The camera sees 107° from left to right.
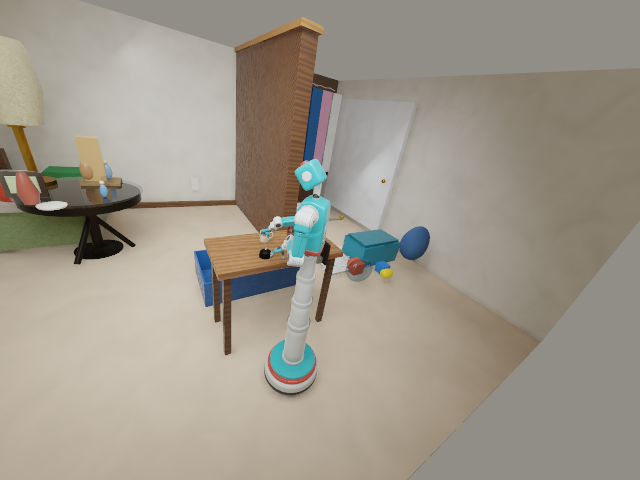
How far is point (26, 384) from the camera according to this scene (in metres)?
1.506

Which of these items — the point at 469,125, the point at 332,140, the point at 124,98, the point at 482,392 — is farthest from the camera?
the point at 332,140

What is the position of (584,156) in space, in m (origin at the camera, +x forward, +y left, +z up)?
(2.212, -2.443, 0.771)

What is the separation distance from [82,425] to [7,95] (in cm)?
264.5

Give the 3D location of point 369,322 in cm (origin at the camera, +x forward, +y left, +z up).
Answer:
(248.2, -51.3, -85.5)

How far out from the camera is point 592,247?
2.236m

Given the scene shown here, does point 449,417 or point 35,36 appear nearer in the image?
point 449,417

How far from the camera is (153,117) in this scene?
359.9 centimetres

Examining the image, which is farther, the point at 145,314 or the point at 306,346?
the point at 145,314

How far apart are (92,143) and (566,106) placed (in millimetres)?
4756

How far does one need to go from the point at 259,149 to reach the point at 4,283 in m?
2.900

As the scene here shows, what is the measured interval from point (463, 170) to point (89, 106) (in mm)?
5020

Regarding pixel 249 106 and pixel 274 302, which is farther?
pixel 249 106

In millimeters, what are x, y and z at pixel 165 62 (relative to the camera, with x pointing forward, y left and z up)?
(3399, 2193, 2519)

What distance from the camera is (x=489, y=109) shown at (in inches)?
109.54

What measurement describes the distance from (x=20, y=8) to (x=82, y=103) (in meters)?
0.917

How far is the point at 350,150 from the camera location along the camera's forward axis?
15.368 ft

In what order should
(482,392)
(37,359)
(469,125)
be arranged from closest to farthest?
1. (37,359)
2. (482,392)
3. (469,125)

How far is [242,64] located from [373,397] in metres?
4.509

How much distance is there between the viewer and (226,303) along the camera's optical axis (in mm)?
1667

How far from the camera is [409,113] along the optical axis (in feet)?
11.609

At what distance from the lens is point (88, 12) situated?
285.7 cm

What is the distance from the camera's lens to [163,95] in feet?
11.634
